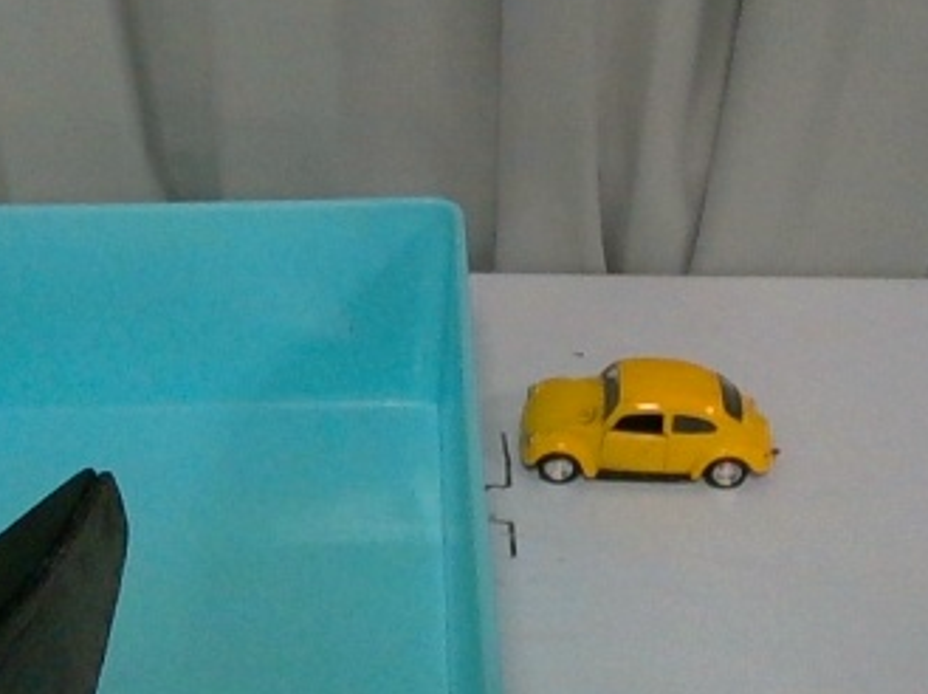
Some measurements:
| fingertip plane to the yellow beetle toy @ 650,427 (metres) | 0.277 |
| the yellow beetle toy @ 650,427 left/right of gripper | right |
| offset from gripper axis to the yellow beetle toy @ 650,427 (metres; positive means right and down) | (0.068, 0.221) |
